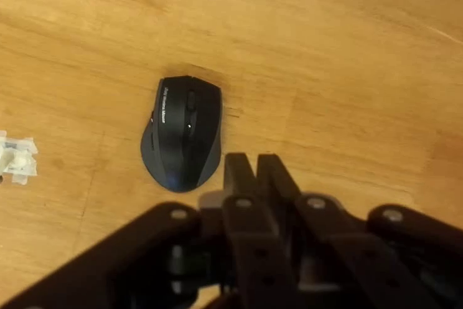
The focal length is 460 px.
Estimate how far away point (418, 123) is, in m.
0.427
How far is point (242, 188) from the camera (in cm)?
13.8
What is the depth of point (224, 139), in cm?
41.3
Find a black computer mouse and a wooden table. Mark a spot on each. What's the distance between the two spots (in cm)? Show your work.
Black computer mouse: at (182, 129), depth ≈ 37.7 cm
Wooden table: at (391, 57), depth ≈ 40.9 cm
Difference across the image ≈ 19.9 cm
Depth difference = 40.9 − 37.7 = 3.2 cm
Straight-line distance = √(difference across the image² + depth difference²) = √(19.9² + 3.2²) = 20.2 cm
